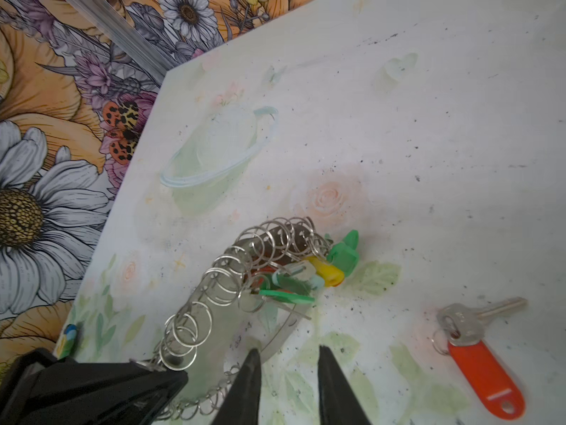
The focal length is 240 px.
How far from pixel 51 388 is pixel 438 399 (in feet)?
0.814

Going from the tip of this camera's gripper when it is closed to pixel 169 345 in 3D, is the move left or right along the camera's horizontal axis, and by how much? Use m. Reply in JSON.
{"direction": "left", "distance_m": 0.071}

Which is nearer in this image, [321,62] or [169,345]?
[169,345]

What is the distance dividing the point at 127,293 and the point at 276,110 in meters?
0.377

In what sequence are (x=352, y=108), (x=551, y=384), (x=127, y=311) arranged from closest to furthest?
(x=551, y=384) → (x=352, y=108) → (x=127, y=311)

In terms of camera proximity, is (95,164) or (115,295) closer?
(115,295)

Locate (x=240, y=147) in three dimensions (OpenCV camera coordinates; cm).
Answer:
(-6.5, -9.3, 37.6)

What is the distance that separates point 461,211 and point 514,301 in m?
0.068

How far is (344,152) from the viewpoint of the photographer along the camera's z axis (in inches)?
10.60

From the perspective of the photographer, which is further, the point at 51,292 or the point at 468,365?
the point at 51,292

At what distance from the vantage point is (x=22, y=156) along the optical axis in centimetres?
48.7

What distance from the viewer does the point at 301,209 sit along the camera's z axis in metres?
0.275

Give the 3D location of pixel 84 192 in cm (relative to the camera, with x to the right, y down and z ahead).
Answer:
(-45.7, -4.2, 56.7)

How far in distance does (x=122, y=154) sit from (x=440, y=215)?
2.312 ft

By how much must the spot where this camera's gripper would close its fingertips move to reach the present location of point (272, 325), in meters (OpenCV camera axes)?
(-0.012, 0.056, 0.153)

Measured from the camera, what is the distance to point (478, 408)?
0.145 meters

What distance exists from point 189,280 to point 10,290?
0.429m

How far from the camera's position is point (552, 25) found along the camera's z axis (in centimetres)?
20.2

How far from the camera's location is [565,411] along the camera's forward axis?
0.416 ft

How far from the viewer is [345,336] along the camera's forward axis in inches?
8.00

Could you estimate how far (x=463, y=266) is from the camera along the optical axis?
17.6 centimetres

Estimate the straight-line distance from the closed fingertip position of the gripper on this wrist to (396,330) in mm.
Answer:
134

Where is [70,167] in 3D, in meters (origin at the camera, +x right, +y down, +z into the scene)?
(-0.470, -0.092, 0.546)

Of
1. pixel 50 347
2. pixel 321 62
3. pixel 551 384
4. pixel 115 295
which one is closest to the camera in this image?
pixel 551 384

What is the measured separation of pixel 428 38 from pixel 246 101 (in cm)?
26.3

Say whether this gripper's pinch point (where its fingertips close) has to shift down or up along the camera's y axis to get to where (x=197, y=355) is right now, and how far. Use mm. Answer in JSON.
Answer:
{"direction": "down", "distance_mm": 30}

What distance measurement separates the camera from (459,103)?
219mm
